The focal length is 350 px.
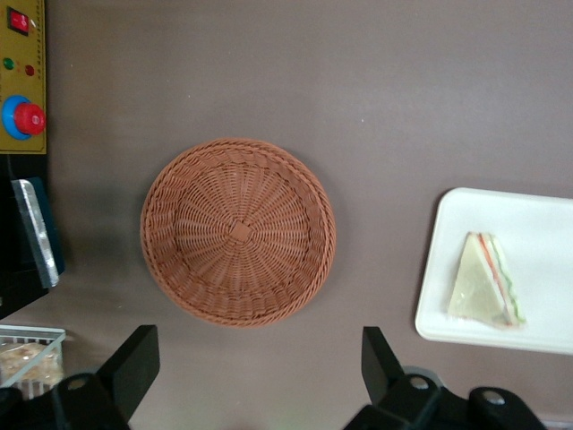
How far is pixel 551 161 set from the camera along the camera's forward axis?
539 millimetres

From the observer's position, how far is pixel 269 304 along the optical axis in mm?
565

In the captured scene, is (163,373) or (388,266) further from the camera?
(163,373)

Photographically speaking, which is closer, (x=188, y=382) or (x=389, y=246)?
(x=389, y=246)

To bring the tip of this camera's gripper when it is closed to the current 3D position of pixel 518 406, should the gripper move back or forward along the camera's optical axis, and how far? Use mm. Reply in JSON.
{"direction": "back", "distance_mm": 70}

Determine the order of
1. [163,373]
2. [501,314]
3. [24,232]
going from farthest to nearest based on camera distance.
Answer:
[163,373] > [501,314] > [24,232]

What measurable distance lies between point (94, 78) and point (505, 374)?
85.1 centimetres

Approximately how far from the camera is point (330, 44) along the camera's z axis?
50.8 cm

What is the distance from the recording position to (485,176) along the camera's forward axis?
546mm

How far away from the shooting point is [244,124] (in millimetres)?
534

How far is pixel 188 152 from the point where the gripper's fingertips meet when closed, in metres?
0.381

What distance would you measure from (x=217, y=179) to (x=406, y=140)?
0.981 feet

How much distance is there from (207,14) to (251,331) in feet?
1.681

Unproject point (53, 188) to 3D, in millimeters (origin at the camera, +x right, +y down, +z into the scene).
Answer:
(-384, -51, 562)

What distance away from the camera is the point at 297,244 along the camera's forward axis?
1.839ft

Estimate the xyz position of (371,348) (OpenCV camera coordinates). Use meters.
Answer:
(0.031, 0.048, 0.129)

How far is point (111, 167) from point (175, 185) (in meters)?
0.120

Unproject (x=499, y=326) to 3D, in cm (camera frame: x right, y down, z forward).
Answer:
(36.6, 18.6, 60.0)

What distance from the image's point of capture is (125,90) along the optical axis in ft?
1.731

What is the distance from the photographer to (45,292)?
0.564 meters

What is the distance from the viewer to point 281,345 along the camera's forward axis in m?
0.620

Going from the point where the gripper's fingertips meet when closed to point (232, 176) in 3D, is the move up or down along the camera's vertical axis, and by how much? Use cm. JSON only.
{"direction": "up", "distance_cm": 11.9}

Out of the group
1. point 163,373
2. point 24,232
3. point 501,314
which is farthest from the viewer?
point 163,373

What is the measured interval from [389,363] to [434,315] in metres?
0.541

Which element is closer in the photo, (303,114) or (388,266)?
(303,114)

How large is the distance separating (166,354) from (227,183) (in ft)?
1.110

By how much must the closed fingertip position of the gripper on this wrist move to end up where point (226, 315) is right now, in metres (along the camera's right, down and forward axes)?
(-0.088, 0.103, 0.397)
